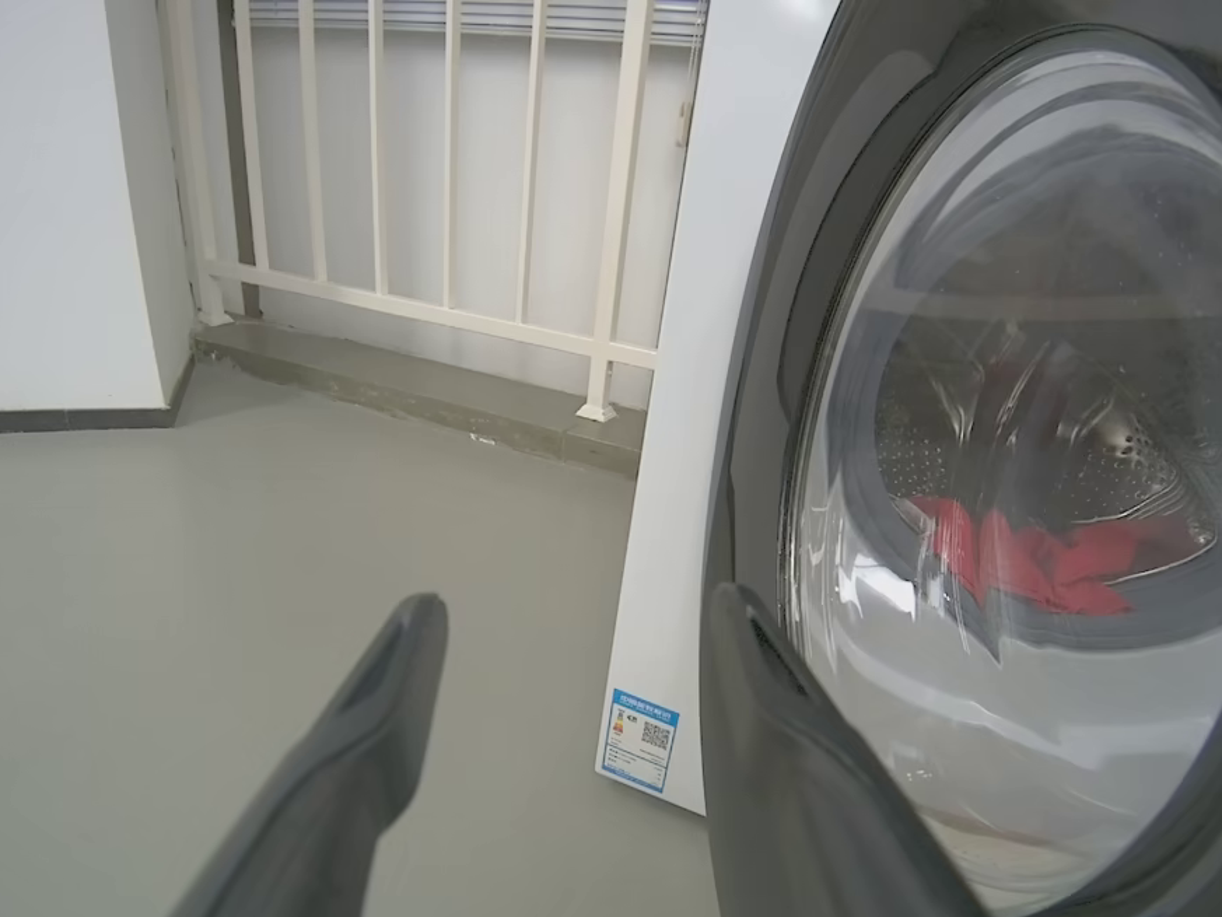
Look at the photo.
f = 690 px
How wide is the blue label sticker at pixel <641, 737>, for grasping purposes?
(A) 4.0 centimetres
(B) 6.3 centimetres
(B) 6.3 centimetres
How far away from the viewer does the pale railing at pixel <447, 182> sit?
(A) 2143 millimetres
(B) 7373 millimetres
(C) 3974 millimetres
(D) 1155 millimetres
(D) 1155 millimetres
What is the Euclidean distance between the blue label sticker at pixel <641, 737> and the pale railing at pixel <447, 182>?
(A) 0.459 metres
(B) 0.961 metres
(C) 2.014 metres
(B) 0.961 metres
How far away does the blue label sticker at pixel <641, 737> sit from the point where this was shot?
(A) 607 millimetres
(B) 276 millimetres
(A) 607 millimetres
